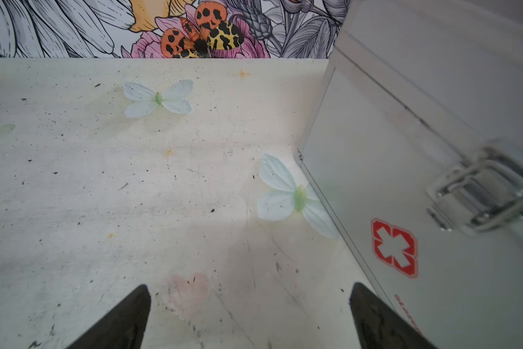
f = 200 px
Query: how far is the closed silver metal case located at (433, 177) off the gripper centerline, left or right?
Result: 9.8 cm to the right
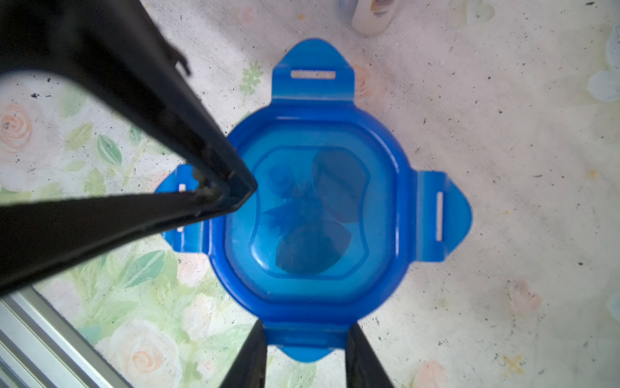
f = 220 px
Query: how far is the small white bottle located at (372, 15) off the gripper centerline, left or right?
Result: 6.9 cm to the right
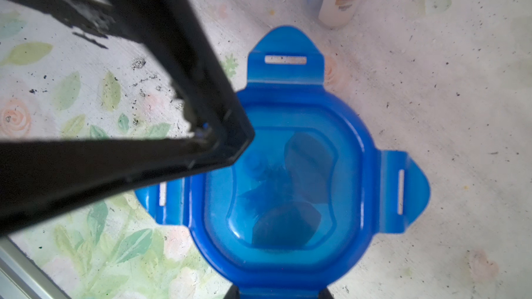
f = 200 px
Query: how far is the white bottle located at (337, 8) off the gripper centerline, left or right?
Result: 6.3 cm to the right
